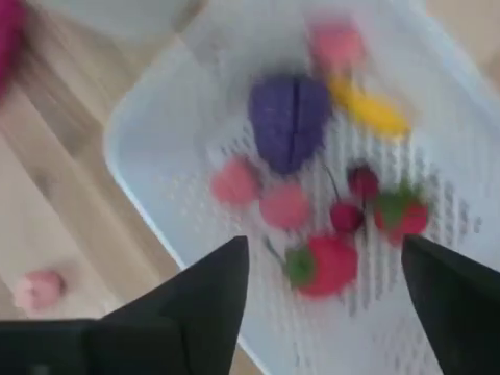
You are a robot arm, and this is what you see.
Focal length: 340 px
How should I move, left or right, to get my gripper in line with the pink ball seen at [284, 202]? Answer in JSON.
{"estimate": "left"}
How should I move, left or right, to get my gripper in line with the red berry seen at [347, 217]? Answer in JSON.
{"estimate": "right"}
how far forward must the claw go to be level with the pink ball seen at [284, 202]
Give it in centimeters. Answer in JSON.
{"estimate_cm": 10.4}
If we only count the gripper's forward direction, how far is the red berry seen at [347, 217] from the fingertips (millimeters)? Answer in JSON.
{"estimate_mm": 97}
